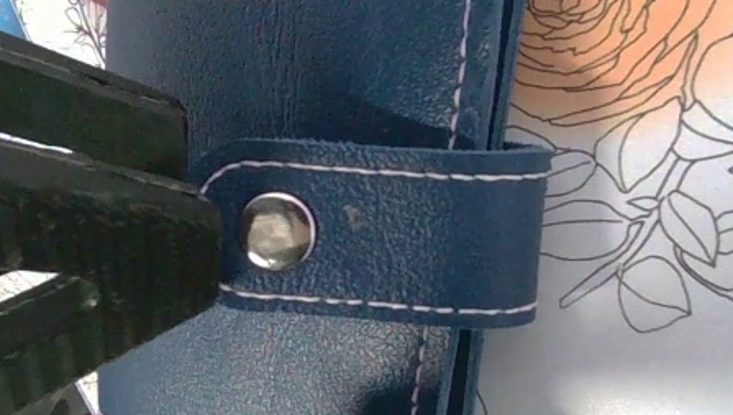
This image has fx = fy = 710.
Is it more than 4 centimetres from the camera to the surface at column 192, row 299? True or false?
Answer:
True.
What's the range from the camera to the surface at column 617, row 264, in cm? Just the number.
Answer:
9.2
If I'm looking through this camera, how far away is the surface at column 227, row 266, in cm? Just the number.
Answer:
8.8
camera to the surface at column 61, row 369 distance pls
In cm, please. Just the number.
Answer:
7.6
At what distance from the camera does the surface at column 653, row 378 appear, in cm? Just the number.
Answer:
9.1
What distance separates the surface at column 351, row 10 from the camera, in cm? Just the number.
Answer:
9.0
